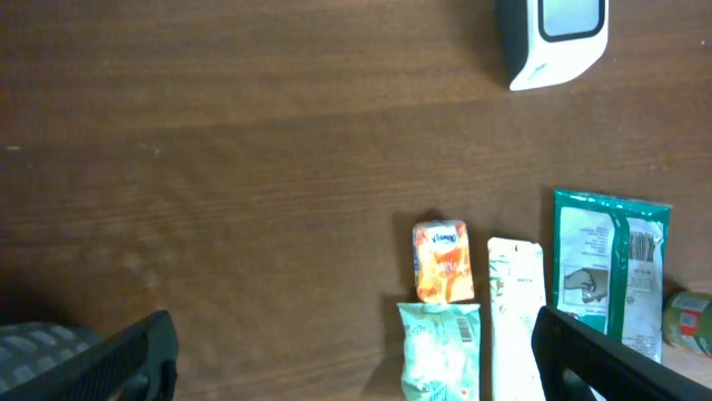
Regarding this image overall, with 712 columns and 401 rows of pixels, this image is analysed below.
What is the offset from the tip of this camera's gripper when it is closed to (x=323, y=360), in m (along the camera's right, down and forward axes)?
(-0.033, 0.122, 0.258)

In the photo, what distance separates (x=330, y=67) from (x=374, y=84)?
1.96 inches

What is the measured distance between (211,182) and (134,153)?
8.0cm

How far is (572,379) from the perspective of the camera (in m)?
0.08

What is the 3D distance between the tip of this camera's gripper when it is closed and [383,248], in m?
0.28

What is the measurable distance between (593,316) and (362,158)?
29.1 cm

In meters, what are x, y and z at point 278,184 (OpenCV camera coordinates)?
(-0.080, -0.017, 0.366)

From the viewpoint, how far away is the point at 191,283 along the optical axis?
34.5cm

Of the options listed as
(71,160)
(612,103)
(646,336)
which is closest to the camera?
(71,160)

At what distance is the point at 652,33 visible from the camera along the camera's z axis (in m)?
0.45

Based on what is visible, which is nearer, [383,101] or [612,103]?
[383,101]

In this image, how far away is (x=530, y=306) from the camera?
1.166ft

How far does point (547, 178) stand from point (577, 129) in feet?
0.24

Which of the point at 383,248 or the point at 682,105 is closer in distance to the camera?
the point at 383,248

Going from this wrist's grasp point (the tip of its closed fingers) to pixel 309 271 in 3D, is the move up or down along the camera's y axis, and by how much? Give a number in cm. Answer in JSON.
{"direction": "down", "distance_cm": 3.6}

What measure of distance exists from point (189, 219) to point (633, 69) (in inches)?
21.25

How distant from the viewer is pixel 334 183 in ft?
1.23

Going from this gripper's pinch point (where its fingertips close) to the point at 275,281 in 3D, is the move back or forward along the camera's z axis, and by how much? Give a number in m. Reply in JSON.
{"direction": "forward", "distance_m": 0.260}

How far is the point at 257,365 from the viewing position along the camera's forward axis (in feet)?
1.13

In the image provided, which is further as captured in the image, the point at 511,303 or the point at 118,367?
the point at 511,303

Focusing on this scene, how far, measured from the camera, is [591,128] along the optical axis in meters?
0.42

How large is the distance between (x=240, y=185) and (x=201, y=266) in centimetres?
8.7

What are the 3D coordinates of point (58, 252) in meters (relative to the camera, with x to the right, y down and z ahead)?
(-0.278, 0.047, 0.332)

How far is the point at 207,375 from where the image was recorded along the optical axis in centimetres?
33.7

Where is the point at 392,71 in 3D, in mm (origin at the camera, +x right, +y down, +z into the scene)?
(38, -142, 396)

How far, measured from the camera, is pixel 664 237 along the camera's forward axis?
40.1cm

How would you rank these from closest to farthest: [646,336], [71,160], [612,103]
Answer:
[71,160], [646,336], [612,103]
